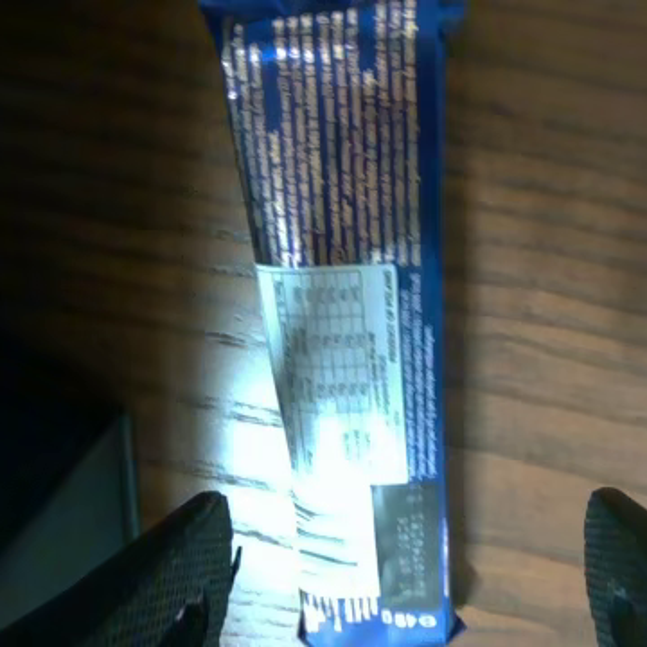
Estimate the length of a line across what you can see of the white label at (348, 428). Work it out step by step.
Actual size ≈ 2.1 cm
Opposite edges: (286, 433), (403, 425)
Apparent size = sqrt((403 - 286)^2 + (433 - 425)^2) = 117 px
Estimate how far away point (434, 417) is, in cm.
10.1
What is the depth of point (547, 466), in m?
0.130
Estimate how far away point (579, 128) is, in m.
0.103
